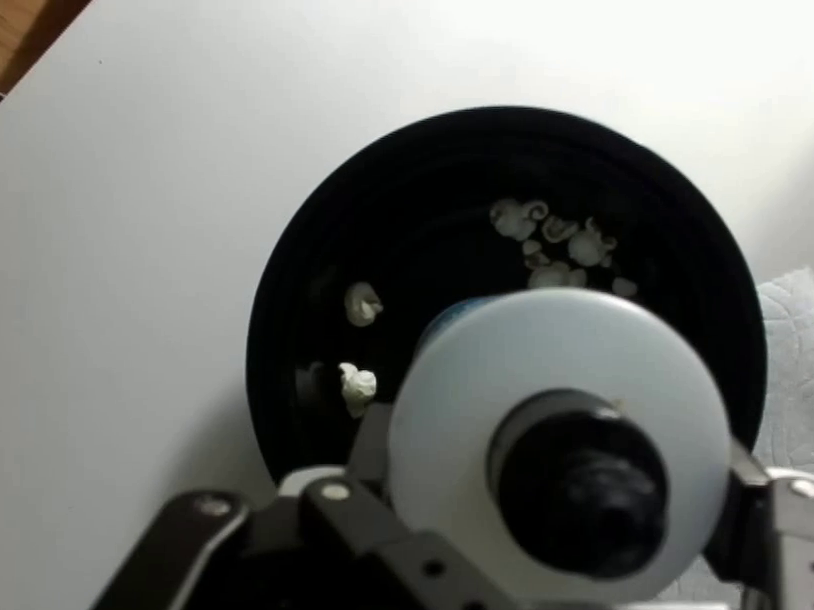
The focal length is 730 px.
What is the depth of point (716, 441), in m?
0.13
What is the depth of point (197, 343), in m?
0.33
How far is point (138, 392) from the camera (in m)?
0.33
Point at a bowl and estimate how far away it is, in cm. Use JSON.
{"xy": [399, 189], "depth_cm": 27.6}
